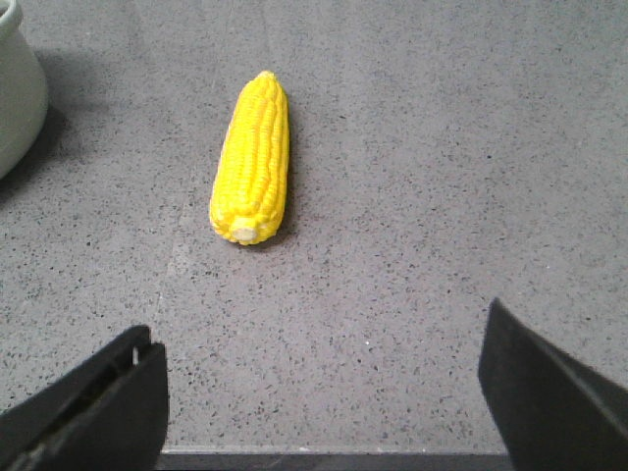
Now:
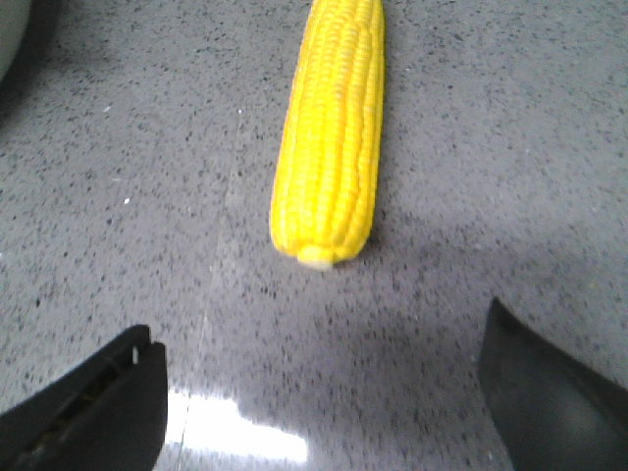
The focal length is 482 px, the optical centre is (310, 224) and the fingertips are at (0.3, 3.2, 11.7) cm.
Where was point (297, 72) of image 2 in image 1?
[228, 129]
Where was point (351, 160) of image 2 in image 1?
[264, 162]
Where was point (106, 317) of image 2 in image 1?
[80, 305]
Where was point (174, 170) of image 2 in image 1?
[141, 207]
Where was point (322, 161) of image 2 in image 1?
[243, 163]
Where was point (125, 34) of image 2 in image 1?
[110, 136]
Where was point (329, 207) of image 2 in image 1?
[248, 186]
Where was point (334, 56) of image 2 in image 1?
[250, 113]
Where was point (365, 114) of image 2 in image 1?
[273, 141]
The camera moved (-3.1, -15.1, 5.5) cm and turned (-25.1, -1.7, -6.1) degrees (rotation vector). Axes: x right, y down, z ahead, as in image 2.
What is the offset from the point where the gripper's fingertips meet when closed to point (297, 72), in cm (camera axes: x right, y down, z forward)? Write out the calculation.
Same point in image 1: (228, 129)
Lens distortion: small
With the camera's turn undone = (228, 129) rotated by (25.1, 1.7, 6.1) degrees = (252, -138)
Disparity in y = -138 - 72 = -210 px
Pixels from centre = -138 - 224 = -362 px
Depth = (focal length × move down - pixels from centre × move ahead) / disparity = (482 × (-15.1) - (-362) × 5.5) / (-210) = (-7278.2 - (-1991)) / (-210) = -5287.2 / (-210) = 25.2 cm
Right of the camera = (x - centre x) × depth / focal length = (297 - 310) × 25.2 / 482 = -0.7 cm
Down from the camera = (y - centre y) × depth / focal length = (72 - 224) × 25.2 / 482 = -7.9 cm
From the fingertips = (right, down, depth) - fingertips = (-0.7, -7.9, 25.2) - (0.3, 3.2, 11.7) = (-1.0, -11.1, 13.5) cm
Would the fingertips close on that exact spot? no
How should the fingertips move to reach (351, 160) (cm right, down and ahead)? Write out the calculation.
Same point in image 1: (264, 162)
Lens distortion: small
With the camera's turn undone = (264, 162) rotated by (25.1, 1.7, 6.1) degrees = (293, -86)
Disparity in y = -86 - 160 = -246 px
Pixels from centre = -86 - 224 = -310 px
Depth = (focal length × move down - pixels from centre × move ahead) / disparity = (482 × (-15.1) - (-310) × 5.5) / (-246) = (-7278.2 - (-1705)) / (-246) = -5573.2 / (-246) = 22.7 cm
Right of the camera = (x - centre x) × depth / focal length = (351 - 310) × 22.7 / 482 = 1.9 cm
Down from the camera = (y - centre y) × depth / focal length = (160 - 224) × 22.7 / 482 = -3.0 cm
From the fingertips = (right, down, depth) - fingertips = (1.9, -3.0, 22.7) - (0.3, 3.2, 11.7) = (1.6, -6.2, 11.0) cm
Would the fingertips close on that exact spot? no
